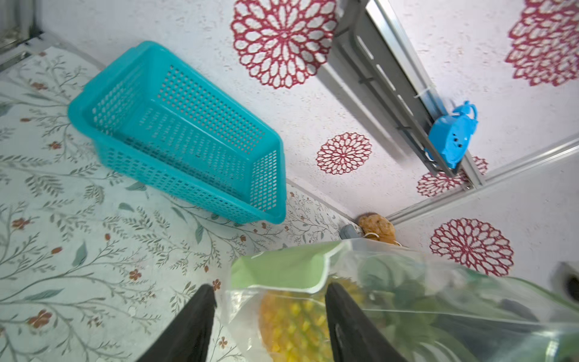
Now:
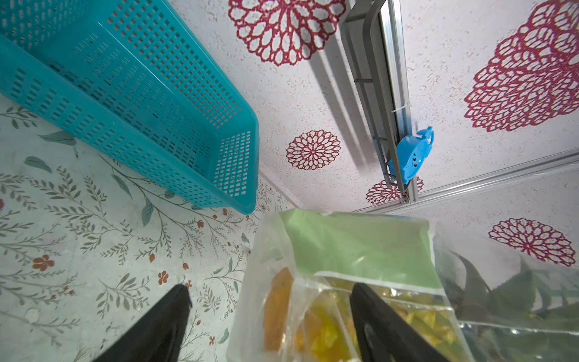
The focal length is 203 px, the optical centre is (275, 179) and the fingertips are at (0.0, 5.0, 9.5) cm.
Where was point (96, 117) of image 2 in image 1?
[155, 168]
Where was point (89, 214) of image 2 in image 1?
[159, 238]
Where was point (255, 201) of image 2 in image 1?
[286, 212]
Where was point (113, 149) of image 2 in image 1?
[169, 188]
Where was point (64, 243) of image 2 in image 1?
[146, 260]
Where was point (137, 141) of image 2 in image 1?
[183, 179]
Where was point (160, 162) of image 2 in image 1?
[201, 191]
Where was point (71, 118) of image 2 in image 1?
[141, 172]
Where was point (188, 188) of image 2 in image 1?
[227, 208]
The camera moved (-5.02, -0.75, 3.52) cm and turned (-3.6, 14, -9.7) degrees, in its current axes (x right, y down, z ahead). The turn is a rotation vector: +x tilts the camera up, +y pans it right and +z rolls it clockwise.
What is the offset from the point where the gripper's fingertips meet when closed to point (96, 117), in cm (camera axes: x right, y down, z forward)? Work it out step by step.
In image 1: (155, 168)
Lens distortion: small
Without the rotation = (155, 168) rotated by (3.6, -14, 9.7) degrees = (79, 122)
Disparity in x = 79 - 96 = -17 px
Pixels from centre = 79 - 275 = -196 px
Depth = (focal length × move right - pixels from centre × move ahead) / disparity = (203 × (-5.02) - (-196) × 3.52) / (-17) = (-1019.06 - (-689.92)) / (-17) = -329.14 / (-17) = 19.4 cm
Right of the camera ≈ -17.1 cm
Down from the camera ≈ -5.6 cm
From the fingertips = (right, down, depth) - fingertips = (-17.1, -5.6, 19.4) - (0.0, 5.0, 9.5) = (-17.1, -10.6, 9.9) cm
Between the fingers? no
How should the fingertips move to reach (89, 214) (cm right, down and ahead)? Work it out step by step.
In image 1: (159, 238)
Lens distortion: small, but non-square pixels can throw off triangulation
Estimated depth ≈ 23.9 cm
Right of the camera ≈ -22.0 cm
Down from the camera ≈ 3.9 cm
From the fingertips = (right, down, depth) - fingertips = (-22.0, 3.9, 23.9) - (0.0, 5.0, 9.5) = (-22.0, -1.1, 14.4) cm
Between the fingers? no
